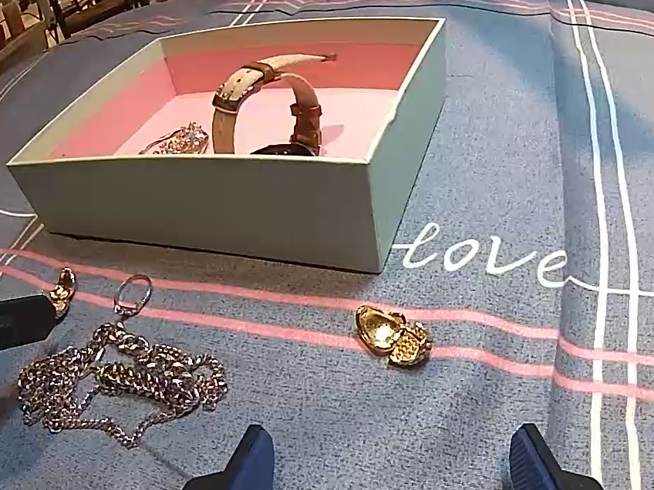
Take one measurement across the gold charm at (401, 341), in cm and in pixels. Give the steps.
True size ≈ 2.8 cm
Edges: (355, 319), (428, 354)
Size in pixels = √((428 − 355)² + (354 − 319)²) = 81 px
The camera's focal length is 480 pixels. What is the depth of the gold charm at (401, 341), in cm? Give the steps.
Depth = focal length × true size / size in pixels = 480 × 2.8 / 81 = 16.6 cm
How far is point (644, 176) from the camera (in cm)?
21.5
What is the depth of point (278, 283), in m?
0.177
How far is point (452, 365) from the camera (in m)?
0.148
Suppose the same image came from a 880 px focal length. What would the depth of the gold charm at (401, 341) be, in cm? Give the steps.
Depth = focal length × true size / size in pixels = 880 × 2.8 / 81 = 30.4 cm
